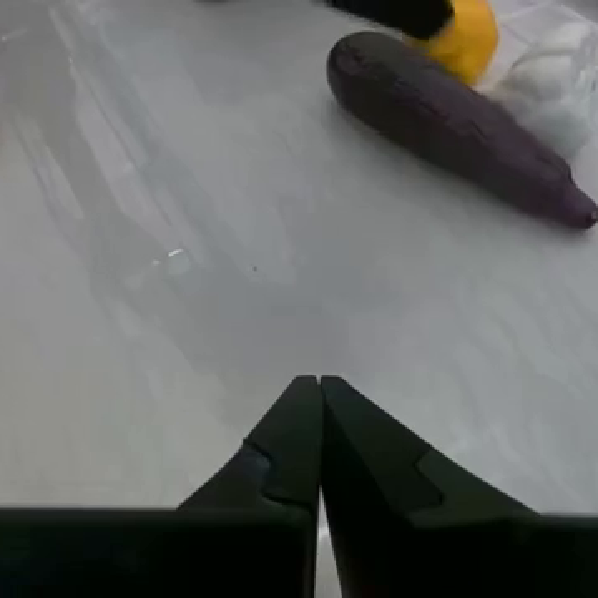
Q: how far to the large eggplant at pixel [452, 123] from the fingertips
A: 194mm
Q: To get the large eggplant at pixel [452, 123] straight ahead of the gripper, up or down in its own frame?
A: up
